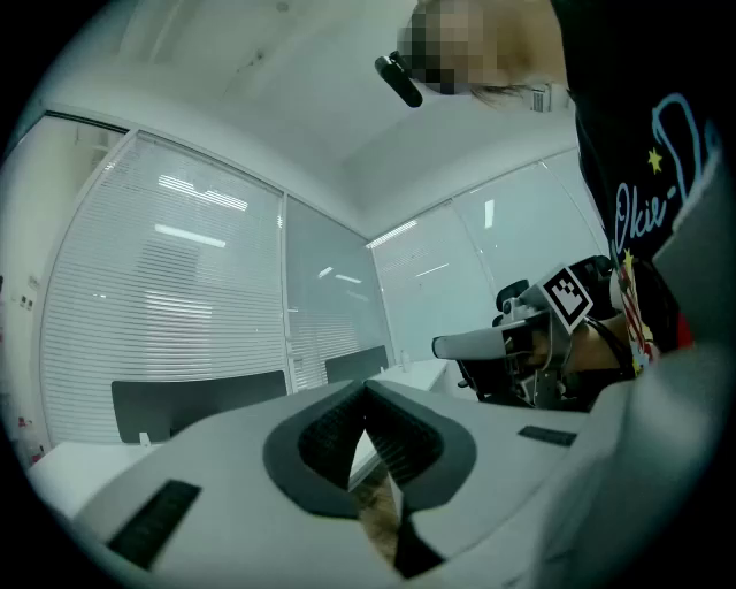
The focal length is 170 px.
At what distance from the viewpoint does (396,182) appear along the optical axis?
2.125 meters

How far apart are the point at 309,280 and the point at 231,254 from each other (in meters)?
0.562

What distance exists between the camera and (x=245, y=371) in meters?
0.712

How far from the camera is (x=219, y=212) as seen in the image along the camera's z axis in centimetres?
80.6

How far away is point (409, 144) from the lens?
6.767 feet

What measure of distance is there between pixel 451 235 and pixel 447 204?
40.7cm

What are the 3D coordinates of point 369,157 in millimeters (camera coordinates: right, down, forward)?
(84, -2204, 2408)

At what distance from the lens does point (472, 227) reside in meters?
1.599

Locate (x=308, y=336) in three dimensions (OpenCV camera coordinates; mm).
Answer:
(-365, 292, 1088)

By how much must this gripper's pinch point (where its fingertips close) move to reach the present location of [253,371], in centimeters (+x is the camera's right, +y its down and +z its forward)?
(-56.8, 34.7, 63.5)

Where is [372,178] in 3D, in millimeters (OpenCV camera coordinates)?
(112, -1703, 2335)

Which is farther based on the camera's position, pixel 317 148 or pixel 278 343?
pixel 317 148

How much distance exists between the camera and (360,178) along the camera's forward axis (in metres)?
2.456

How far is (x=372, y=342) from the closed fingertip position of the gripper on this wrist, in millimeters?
1577

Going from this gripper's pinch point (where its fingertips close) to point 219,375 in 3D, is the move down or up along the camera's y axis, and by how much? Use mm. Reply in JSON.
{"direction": "down", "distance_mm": 328}

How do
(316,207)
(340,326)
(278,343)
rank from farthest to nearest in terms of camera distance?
(316,207)
(340,326)
(278,343)

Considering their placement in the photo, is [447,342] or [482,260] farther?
[482,260]

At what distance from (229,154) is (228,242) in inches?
30.68

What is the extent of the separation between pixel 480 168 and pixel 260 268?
2.464 meters

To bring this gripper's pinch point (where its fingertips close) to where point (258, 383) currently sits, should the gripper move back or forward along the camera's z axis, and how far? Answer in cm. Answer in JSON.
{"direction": "forward", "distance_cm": 59.4}

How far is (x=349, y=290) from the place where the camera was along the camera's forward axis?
5.276 feet

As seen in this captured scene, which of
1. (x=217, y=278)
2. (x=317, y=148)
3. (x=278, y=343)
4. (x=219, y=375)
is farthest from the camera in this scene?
(x=317, y=148)

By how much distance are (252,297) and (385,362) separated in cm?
133.8

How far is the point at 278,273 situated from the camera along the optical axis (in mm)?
1062

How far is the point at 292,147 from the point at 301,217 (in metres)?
1.057

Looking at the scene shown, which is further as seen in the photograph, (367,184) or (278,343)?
(367,184)

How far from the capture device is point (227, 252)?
0.810 m
